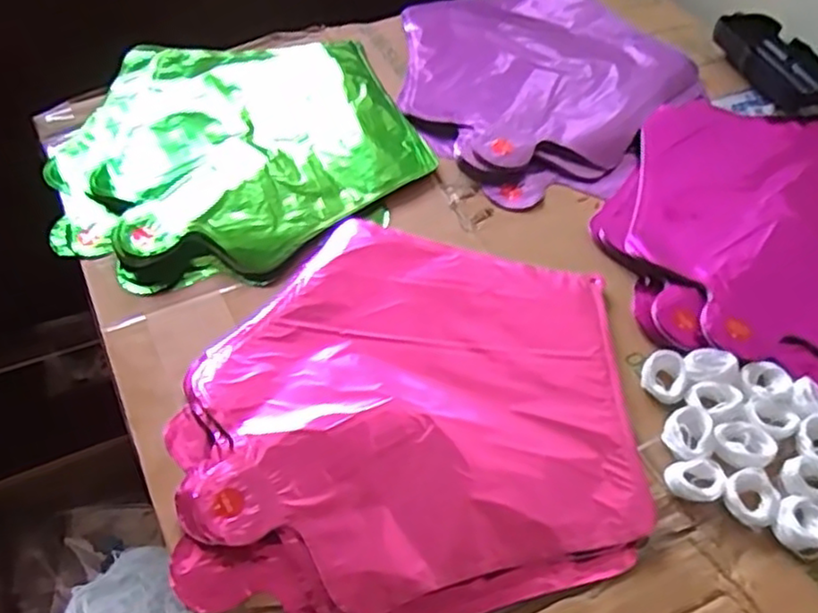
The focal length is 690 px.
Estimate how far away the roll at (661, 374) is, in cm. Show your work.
Endpoints: (666, 349), (666, 405)
Physical size: about 3.1 cm
Apparent size = 405 - 349 = 56 px
Distance = focal length * physical size / apparent size = 690 * 3.1 / 56 = 38.2 cm
